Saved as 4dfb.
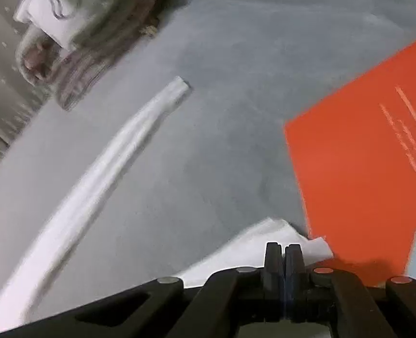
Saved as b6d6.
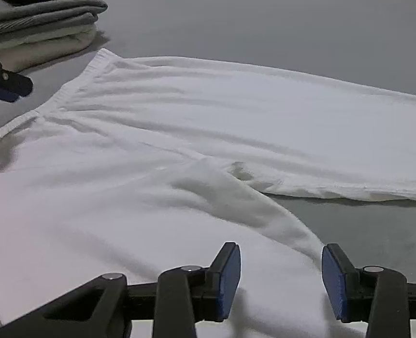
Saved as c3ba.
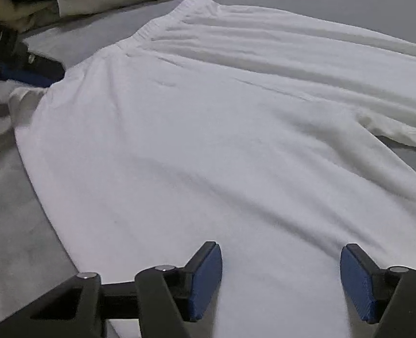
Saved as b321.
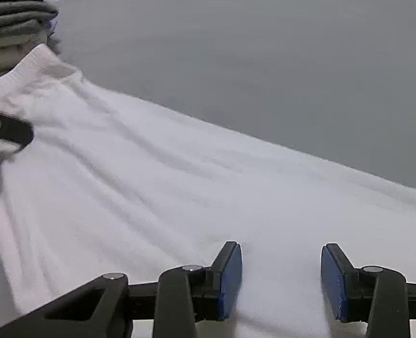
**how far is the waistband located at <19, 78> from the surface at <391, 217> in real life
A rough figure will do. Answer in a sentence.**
My estimate is 32 cm.

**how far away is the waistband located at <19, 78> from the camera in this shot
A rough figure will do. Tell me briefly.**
30 cm.

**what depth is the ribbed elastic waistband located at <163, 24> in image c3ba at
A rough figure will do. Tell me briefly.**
Around 35 cm.

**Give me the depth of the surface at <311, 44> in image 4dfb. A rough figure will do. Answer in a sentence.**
Its depth is about 35 cm.

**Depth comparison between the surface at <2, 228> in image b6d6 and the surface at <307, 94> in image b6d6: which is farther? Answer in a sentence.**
My answer is the surface at <307, 94> in image b6d6.

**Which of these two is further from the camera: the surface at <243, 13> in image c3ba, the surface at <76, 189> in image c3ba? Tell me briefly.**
Farther: the surface at <243, 13> in image c3ba

